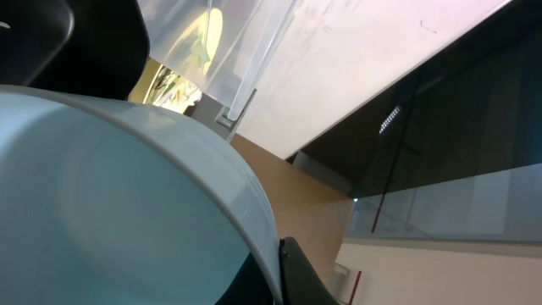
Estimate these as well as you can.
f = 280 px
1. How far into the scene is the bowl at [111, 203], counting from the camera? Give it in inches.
Approx. 5.2 in
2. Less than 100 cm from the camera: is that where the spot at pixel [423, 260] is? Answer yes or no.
No
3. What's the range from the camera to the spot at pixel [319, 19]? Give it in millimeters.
Approx. 567 mm
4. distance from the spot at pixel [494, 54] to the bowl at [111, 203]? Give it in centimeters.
Approx. 66.7 cm
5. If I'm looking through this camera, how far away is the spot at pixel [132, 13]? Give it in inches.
Approx. 5.4 in
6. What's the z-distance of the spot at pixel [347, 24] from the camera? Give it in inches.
Approx. 21.6 in
